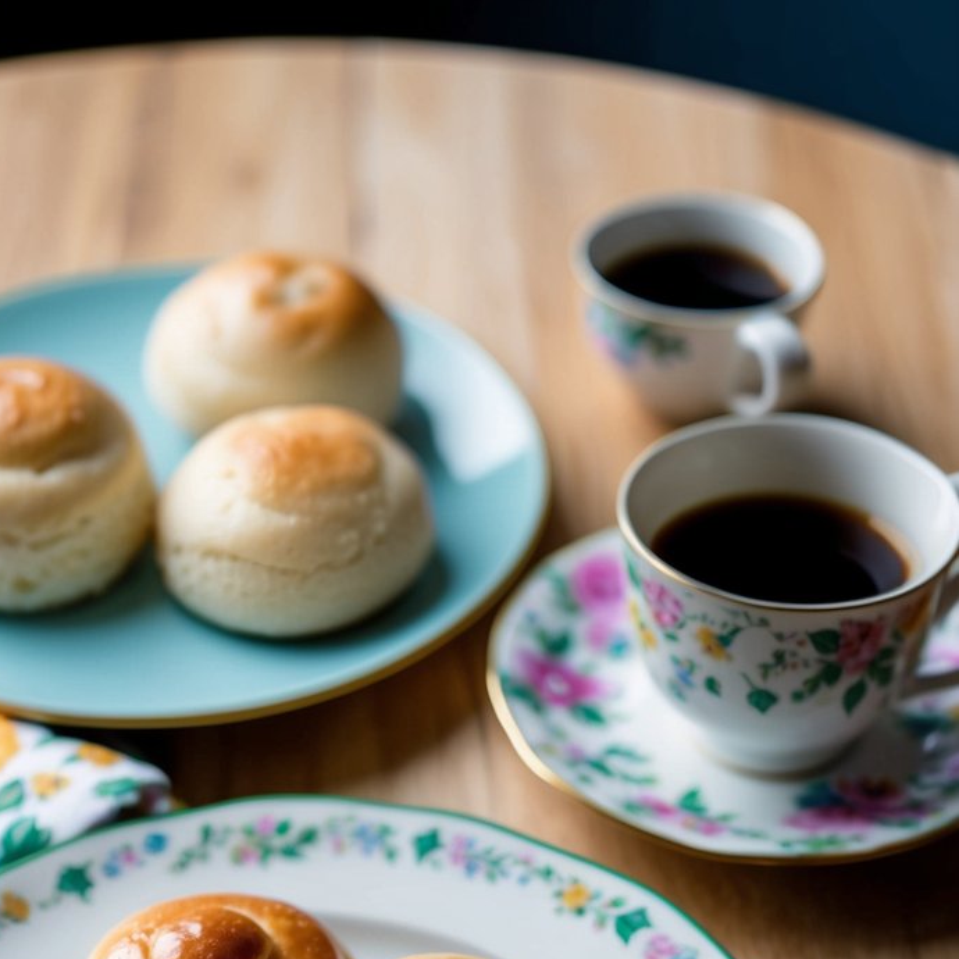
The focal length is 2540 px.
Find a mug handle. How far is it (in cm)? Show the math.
Position in the image: (772, 364)
Opposite edges: (765, 412), (779, 314)
Span in pixels = sqrt((779 - 765)**2 + (412 - 314)**2) = 99 px
Actual span ~ 2.8 cm
Depth = focal length * actual span / span in pixels = 2540 * 2.8 / 99 = 71.8 cm
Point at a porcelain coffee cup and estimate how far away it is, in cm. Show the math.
Position in the image: (702, 334)
Opposite edges: (588, 228), (808, 374)
Span in pixels = sqrt((808 - 588)**2 + (374 - 228)**2) = 264 px
Actual span ~ 7.9 cm
Depth = focal length * actual span / span in pixels = 2540 * 7.9 / 264 = 76.0 cm
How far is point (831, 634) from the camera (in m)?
0.613
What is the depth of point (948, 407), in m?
0.770
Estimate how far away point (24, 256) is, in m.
0.841
